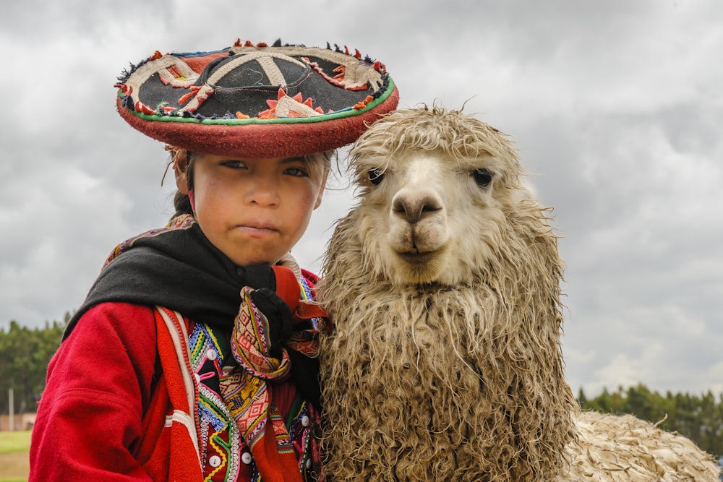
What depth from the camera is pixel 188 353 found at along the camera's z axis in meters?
2.27

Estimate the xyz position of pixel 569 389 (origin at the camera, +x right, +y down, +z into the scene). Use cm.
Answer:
(77, 55, 258)

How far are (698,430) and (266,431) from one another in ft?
32.0

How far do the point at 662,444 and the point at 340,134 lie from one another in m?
2.48

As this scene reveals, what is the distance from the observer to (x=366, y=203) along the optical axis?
8.19 feet

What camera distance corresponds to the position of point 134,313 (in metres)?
2.23

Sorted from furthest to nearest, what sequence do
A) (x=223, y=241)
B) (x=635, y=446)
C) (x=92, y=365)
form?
(x=635, y=446) → (x=223, y=241) → (x=92, y=365)

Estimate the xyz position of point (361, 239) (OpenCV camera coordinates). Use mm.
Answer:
(1, -5, 2451)

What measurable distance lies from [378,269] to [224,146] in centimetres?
66

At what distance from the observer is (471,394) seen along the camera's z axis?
7.09 feet

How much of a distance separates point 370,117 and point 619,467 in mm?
1897

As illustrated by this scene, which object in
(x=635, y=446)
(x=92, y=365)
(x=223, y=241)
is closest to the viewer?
(x=92, y=365)

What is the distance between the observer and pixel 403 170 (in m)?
2.36

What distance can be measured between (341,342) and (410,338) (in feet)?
0.90

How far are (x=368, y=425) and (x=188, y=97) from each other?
1354 mm

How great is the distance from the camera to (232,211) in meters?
2.41

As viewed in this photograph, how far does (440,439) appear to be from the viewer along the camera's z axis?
2.18 meters

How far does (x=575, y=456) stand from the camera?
2750mm

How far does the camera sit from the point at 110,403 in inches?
79.9

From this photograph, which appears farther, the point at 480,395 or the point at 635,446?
the point at 635,446

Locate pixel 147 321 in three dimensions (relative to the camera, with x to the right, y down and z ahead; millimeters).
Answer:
(-696, 263, 2254)

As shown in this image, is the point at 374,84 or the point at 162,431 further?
the point at 374,84
